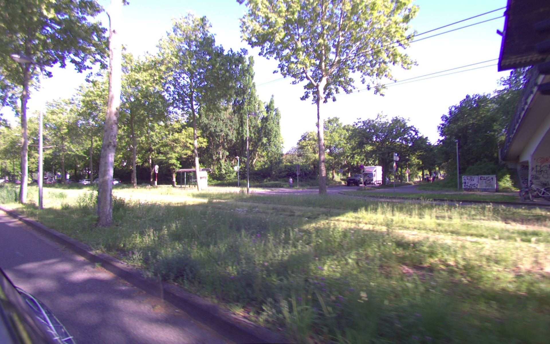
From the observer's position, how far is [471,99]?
35036 mm

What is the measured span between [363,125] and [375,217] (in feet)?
119

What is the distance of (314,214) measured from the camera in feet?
32.6

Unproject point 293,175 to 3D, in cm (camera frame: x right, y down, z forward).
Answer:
(380, 75, 4750)

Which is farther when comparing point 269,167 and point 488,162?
point 269,167

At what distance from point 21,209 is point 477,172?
37.2 meters

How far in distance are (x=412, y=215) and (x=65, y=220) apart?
36.1 feet

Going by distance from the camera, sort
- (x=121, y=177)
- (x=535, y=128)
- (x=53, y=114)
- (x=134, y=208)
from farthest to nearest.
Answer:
(x=121, y=177) → (x=53, y=114) → (x=535, y=128) → (x=134, y=208)

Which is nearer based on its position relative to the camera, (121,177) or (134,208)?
(134,208)

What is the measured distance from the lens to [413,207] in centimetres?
1108

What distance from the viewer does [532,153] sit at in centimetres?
2289

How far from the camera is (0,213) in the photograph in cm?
1233

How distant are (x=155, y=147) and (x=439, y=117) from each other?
134ft

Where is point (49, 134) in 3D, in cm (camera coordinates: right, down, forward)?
(-3664, -585, 4741)

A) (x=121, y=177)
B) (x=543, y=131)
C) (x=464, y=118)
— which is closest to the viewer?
(x=543, y=131)

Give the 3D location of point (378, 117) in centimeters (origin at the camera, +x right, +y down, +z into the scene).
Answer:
(1556, -746, 4113)

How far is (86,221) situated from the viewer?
8.13 m

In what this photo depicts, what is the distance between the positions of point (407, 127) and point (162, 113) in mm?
31177

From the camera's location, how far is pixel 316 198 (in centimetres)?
1412

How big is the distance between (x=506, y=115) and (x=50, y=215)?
37.8m

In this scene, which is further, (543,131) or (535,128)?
(535,128)

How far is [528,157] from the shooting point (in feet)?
81.0

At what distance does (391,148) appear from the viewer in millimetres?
39697
